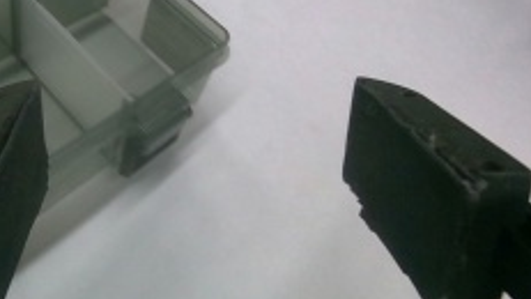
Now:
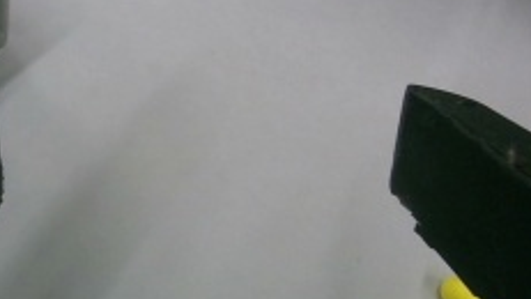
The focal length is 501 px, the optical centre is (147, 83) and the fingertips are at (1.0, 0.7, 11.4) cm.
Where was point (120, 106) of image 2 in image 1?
[290, 161]
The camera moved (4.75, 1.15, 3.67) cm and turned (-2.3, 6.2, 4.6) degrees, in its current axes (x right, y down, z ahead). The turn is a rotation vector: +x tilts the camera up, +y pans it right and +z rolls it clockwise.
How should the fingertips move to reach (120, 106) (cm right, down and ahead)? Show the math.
In image 1: (290, 161)
Lens distortion: small
With the camera's turn undone = (290, 161) rotated by (2.3, -6.2, -4.6) degrees = (237, 130)
Disparity in x = 237 − 120 = 117 px
Pixels from centre = 237 − 147 = 90 px
Depth = (focal length × move right − pixels from centre × move ahead) / disparity = (501 × 4.75 − 90 × 3.67) / 117 = (2379.75 − 330.3) / 117 = 2049.45 / 117 = 17.5 cm
Right of the camera = (x − centre x) × depth / focal length = (120 − 147) × 17.5 / 501 = -0.9 cm
Down from the camera = (y − centre y) × depth / focal length = (106 − 83) × 17.5 / 501 = 0.8 cm
From the fingertips = (right, down, depth) − fingertips = (-0.9, 0.8, 17.5) − (1.0, 0.7, 11.4) = (-1.9, 0.1, 6.1) cm
Would the fingertips close on that exact spot? no
